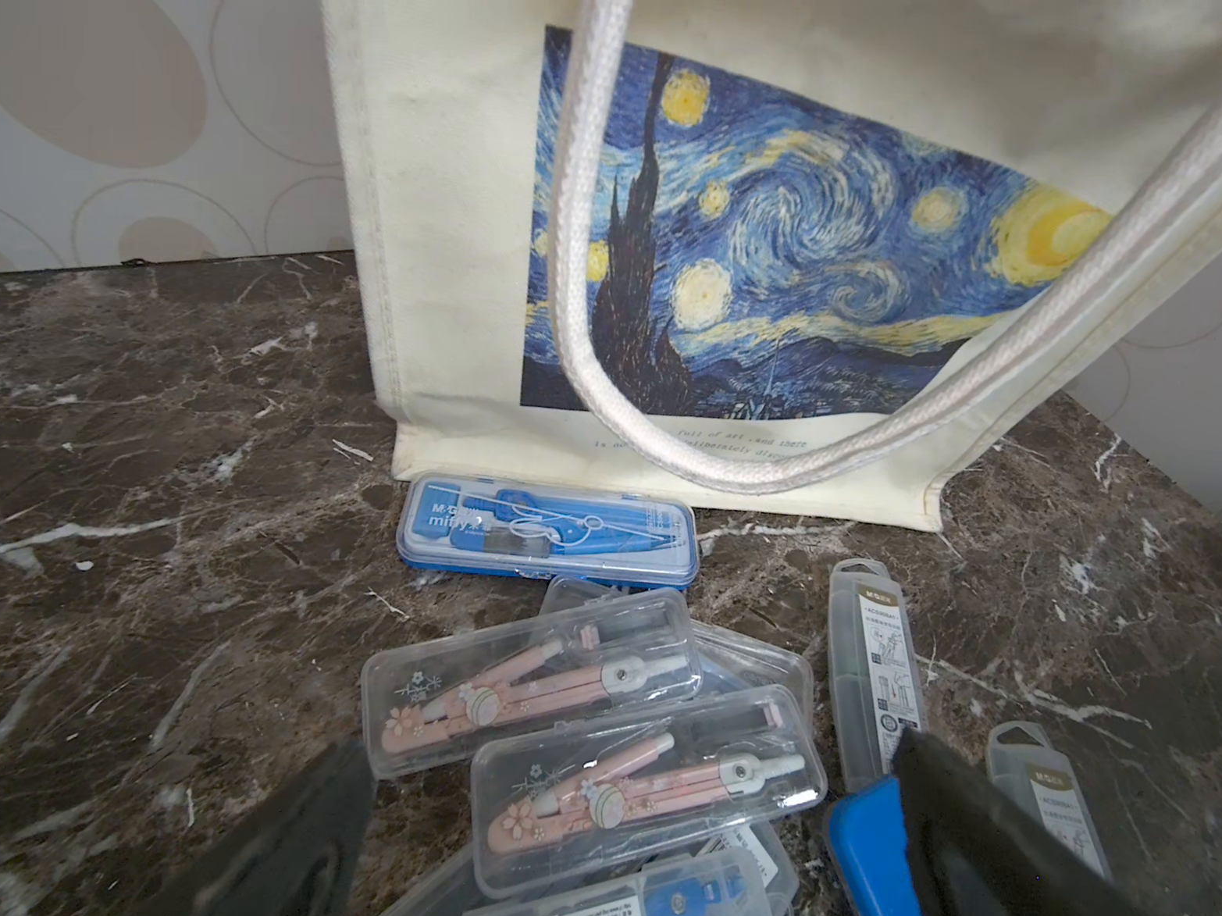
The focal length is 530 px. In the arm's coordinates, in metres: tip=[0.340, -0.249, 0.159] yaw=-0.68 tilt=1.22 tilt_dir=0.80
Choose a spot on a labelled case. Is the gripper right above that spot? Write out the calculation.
Labelled case: pixel (599, 792)
Spot straight below the gripper: (555, 865)
Offset right in the picture ≈ 0.013 m
Offset up in the picture ≈ 0.020 m
Picture right, in the arm's axes = (cos(yaw), sin(yaw)) = (cos(-0.68), sin(-0.68)) = (0.778, -0.629)
Picture up, in the arm's axes = (-sin(yaw), cos(yaw)) = (0.629, 0.778)
Move = offset right * picture right + offset up * picture up = 0.013 * (0.778, -0.629) + 0.020 * (0.629, 0.778) = (0.023, 0.007) m
New position = tip + move = (0.340, -0.249) + (0.023, 0.007) = (0.363, -0.242) m
Distance to move = sqrt(0.023^2 + 0.007^2) = 0.024 m
Lined up (within 0.02 m)? 0.024 >= 0.02, so no
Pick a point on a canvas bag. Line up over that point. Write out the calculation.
Canvas bag: pixel (896, 158)
Spot straight below the gripper: (555, 865)
Offset right in the picture ≈ 0.090 m
Offset up in the picture ≈ 0.185 m
Picture right, in the arm's axes = (cos(yaw), sin(yaw)) = (cos(-0.68), sin(-0.68)) = (0.778, -0.629)
Picture up, in the arm's axes = (-sin(yaw), cos(yaw)) = (0.629, 0.778)
Move = offset right * picture right + offset up * picture up = 0.090 * (0.778, -0.629) + 0.185 * (0.629, 0.778) = (0.186, 0.087) m
New position = tip + move = (0.340, -0.249) + (0.186, 0.087) = (0.526, -0.162) m
Distance to move = sqrt(0.186^2 + 0.087^2) = 0.205 m
Lined up before moving (within 0.02 m)? 0.205 >= 0.02, so no
